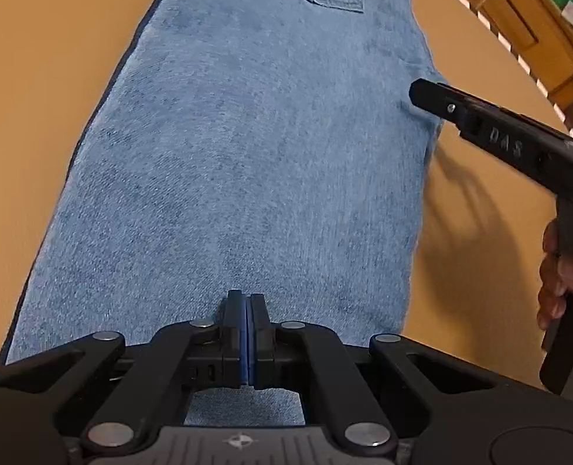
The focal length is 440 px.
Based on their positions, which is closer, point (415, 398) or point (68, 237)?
point (415, 398)

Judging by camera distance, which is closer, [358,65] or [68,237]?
[68,237]

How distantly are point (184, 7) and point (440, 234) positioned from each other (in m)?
0.181

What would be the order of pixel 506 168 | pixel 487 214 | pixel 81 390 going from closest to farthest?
1. pixel 81 390
2. pixel 487 214
3. pixel 506 168

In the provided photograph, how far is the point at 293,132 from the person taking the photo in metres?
0.193

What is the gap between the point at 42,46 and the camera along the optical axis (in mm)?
156

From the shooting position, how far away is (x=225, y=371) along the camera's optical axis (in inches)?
4.01

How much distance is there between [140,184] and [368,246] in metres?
0.101

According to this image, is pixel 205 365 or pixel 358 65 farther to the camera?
pixel 358 65

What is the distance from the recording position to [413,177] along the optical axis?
0.227m

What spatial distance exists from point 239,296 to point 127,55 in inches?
4.43

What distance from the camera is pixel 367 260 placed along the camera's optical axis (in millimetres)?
189

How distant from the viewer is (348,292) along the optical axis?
17.8 cm

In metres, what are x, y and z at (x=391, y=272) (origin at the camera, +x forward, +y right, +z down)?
(0.194, 0.047, 0.018)

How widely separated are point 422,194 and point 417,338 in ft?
0.252

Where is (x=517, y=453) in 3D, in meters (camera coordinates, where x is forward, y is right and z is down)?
(0.051, 0.034, 0.032)

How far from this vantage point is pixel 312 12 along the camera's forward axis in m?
0.232

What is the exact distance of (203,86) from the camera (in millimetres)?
174

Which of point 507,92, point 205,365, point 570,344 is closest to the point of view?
point 205,365

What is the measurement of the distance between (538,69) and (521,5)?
15.3 centimetres

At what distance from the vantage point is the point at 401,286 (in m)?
0.196

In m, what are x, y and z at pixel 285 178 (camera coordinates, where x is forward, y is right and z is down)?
(0.181, -0.001, -0.022)

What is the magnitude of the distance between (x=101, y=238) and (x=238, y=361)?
2.52 inches
